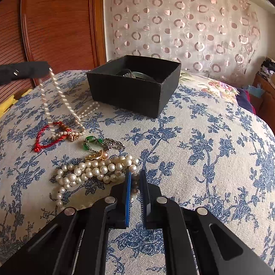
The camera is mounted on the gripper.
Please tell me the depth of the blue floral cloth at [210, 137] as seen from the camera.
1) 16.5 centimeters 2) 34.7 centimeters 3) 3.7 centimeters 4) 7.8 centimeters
1
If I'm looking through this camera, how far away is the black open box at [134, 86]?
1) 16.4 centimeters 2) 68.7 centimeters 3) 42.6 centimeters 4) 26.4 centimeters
1
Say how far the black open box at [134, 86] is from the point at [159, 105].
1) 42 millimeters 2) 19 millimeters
1
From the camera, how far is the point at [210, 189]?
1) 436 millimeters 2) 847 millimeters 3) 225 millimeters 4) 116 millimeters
4
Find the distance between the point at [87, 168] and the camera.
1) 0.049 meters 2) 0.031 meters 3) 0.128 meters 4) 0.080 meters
3
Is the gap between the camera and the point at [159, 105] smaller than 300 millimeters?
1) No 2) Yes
2
